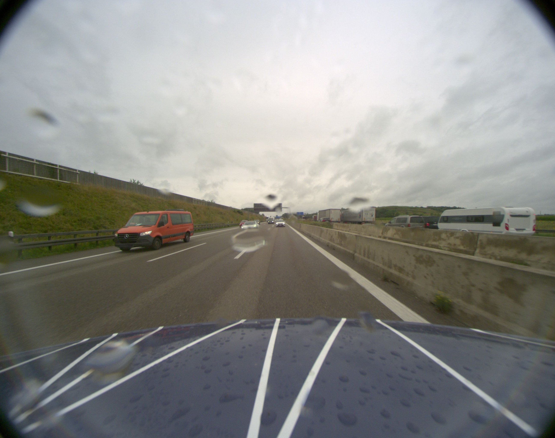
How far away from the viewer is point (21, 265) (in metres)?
8.49

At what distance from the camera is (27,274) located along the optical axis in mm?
6836

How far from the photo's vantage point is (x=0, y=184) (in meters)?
15.7

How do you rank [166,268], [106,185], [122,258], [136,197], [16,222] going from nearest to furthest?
[166,268] → [122,258] → [16,222] → [106,185] → [136,197]

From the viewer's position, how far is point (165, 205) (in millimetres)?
36479

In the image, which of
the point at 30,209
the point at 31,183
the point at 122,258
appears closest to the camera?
the point at 122,258

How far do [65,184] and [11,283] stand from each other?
22600 mm

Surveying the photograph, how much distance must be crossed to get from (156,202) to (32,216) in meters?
20.0

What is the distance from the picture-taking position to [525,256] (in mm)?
5171

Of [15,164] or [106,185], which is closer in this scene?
[15,164]

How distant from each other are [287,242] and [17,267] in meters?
12.9

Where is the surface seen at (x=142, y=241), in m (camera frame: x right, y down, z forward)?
(-7.16, 1.08, 10.29)

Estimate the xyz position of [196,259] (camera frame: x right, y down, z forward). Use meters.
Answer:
(-3.61, 1.67, 8.55)

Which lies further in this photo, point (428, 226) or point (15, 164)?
point (15, 164)

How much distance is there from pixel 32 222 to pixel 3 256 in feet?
24.9

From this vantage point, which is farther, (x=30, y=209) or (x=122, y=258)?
(x=30, y=209)

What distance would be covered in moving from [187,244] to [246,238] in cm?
465

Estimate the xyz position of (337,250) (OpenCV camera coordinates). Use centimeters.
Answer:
(257, 131, 857)

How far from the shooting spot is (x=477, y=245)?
6476 mm

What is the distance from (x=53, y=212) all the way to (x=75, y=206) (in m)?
3.40

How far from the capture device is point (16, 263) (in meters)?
9.02

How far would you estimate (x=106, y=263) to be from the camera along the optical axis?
8.19 metres

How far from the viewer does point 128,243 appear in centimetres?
1021
